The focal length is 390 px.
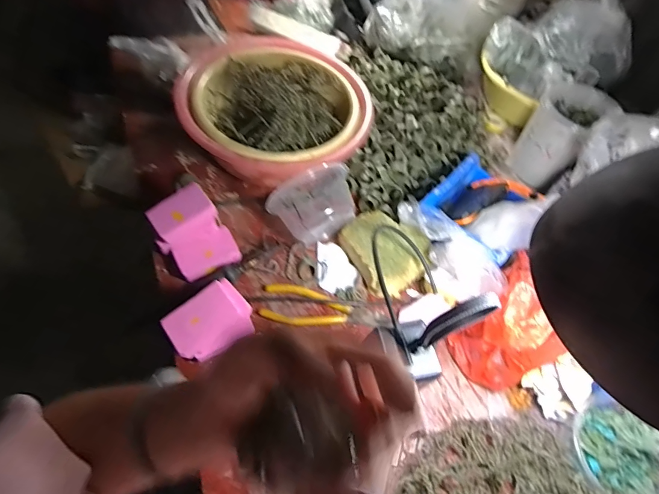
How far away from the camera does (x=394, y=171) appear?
0.600 meters

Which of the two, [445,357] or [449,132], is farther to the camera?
[449,132]

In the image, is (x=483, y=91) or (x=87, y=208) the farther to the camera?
(x=87, y=208)

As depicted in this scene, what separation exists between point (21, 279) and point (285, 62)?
1.288 metres

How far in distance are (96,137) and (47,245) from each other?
417 millimetres

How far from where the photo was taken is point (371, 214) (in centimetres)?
53.6

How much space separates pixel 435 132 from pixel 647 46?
3.497 feet

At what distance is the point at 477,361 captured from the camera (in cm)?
46.2

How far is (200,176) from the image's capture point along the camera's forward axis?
0.580m

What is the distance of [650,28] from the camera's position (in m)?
1.181

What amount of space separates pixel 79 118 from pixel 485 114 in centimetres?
128.5

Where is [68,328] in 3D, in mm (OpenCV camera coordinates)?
(-946, 297, 1421)

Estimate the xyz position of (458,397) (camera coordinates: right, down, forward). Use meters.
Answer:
(0.154, 0.179, 0.465)

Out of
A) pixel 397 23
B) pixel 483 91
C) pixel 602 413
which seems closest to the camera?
pixel 602 413

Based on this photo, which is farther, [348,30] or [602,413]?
[348,30]

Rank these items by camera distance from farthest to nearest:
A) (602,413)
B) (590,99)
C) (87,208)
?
(87,208) > (590,99) > (602,413)

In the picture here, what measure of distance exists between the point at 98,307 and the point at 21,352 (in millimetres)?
264

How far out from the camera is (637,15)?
1.198m

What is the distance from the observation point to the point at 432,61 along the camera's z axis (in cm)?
71.8

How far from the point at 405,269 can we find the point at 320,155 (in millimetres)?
188

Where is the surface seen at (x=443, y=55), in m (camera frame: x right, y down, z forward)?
(0.208, -0.349, 0.712)

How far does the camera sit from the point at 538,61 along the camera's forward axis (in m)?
0.678

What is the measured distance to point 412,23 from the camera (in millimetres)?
699
